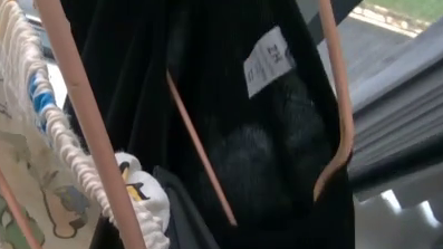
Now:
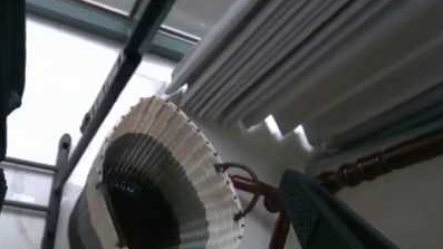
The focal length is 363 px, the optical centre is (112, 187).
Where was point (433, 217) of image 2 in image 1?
out of view
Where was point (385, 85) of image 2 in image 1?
out of view
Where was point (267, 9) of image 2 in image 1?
[415, 91]
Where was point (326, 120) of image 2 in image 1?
out of view
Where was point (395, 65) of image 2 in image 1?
out of view
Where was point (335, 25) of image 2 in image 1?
out of view
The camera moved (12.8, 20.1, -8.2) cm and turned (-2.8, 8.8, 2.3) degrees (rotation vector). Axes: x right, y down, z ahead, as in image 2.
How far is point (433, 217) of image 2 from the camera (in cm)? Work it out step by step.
Match in image 1: out of view, so can't triangulate
Depth by eye ≈ 114.3 cm
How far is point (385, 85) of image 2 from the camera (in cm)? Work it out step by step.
Match in image 1: out of view, so can't triangulate
Depth by eye ≈ 124.6 cm
